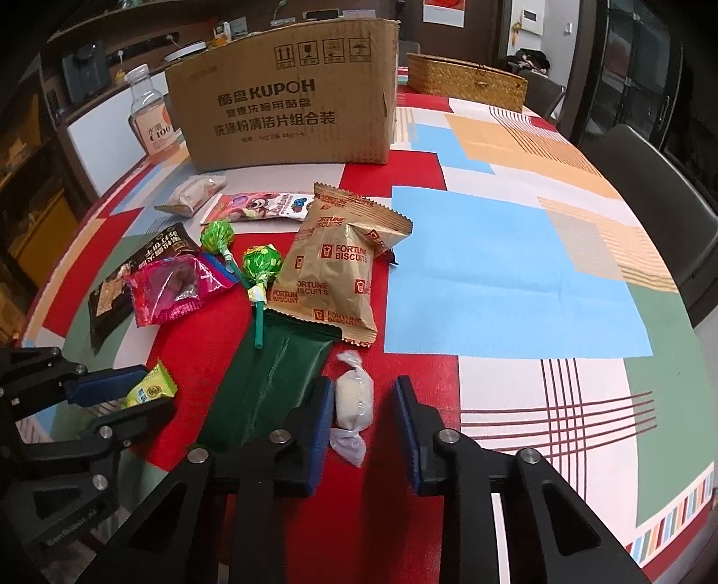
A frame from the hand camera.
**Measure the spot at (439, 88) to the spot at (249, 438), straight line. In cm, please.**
63.2 centimetres.

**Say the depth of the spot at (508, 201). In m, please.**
0.217 metres.

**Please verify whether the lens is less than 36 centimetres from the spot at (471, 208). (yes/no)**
Yes.

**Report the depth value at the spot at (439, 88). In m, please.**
0.418 metres.

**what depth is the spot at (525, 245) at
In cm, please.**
18.5 centimetres.

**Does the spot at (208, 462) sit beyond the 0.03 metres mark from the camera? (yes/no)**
Yes.

